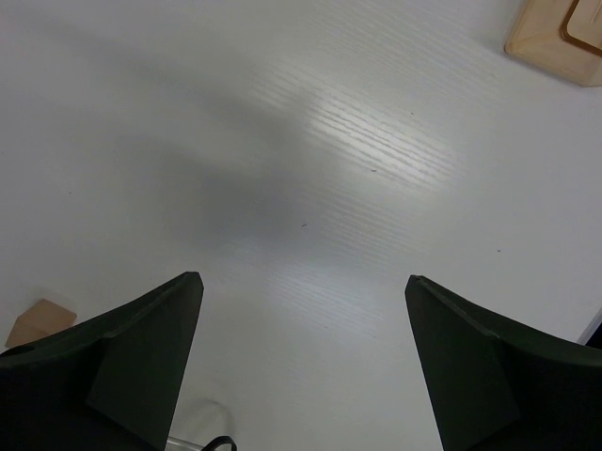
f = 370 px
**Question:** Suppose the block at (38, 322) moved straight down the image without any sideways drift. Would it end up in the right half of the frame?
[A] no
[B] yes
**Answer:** A

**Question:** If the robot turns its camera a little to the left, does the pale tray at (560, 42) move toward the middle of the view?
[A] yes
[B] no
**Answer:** B

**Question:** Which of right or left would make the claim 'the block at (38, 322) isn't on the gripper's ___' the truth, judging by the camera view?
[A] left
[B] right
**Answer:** B

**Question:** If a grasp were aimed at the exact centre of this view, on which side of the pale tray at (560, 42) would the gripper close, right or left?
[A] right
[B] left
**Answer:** B

